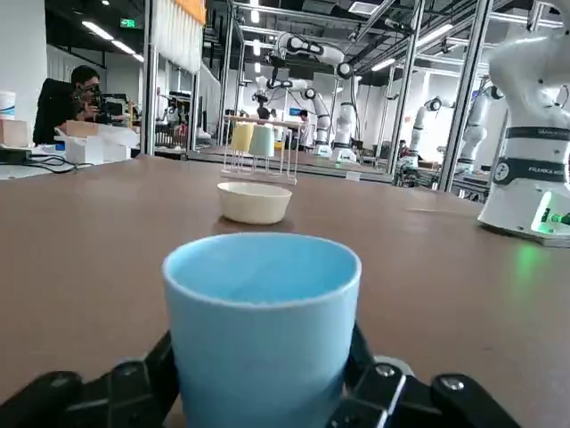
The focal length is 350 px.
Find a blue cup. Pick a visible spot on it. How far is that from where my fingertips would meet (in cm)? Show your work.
Where the fingertips would meet: pixel (268, 331), depth ≈ 15.6 cm
Blue cup: pixel (259, 349), depth ≈ 9.8 cm
Ahead = object depth - fingertip depth = 9.8 - 15.6 = -5.8 cm
Right of the fingertips ≈ 0.1 cm
Down from the fingertips ≈ -1.4 cm
Straight-line distance = √(ahead² + right² + down²) = √((-5.8)² + 0.1² + (-1.4)²) = 6.0 cm
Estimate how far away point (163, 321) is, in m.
0.233
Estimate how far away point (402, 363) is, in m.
0.219
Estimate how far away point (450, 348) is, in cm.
24.5
